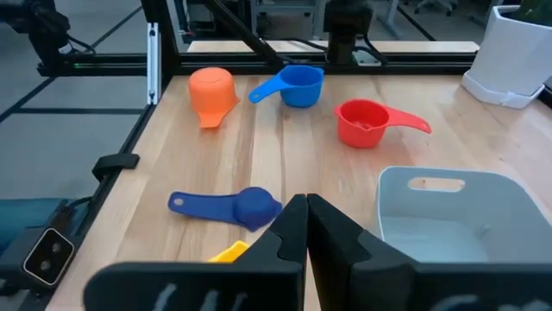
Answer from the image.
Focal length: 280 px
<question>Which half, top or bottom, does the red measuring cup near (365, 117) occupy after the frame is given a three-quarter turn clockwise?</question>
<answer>top</answer>
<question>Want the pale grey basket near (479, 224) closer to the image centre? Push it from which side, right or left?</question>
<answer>right</answer>
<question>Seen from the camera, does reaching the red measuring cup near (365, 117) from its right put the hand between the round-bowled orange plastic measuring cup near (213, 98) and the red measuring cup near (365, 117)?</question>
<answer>no</answer>
